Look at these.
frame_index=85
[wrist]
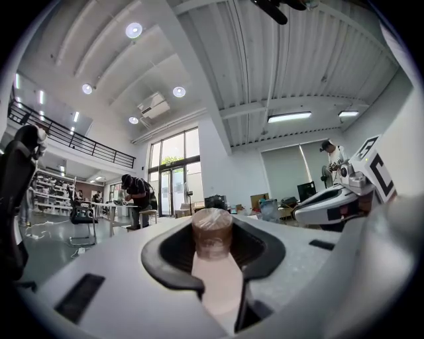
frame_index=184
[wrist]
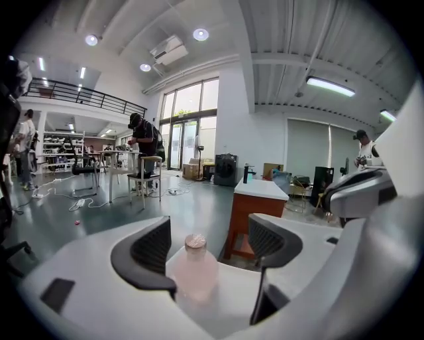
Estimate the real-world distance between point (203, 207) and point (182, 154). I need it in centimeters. 373
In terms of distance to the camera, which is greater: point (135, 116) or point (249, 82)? point (249, 82)
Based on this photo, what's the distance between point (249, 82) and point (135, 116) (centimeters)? 230
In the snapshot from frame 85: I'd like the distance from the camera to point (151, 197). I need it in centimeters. 198
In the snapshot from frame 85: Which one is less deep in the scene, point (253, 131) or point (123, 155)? point (253, 131)
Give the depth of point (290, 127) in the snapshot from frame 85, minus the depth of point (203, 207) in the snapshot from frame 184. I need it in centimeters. 139
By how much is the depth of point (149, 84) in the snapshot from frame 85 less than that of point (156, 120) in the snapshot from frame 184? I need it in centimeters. 131
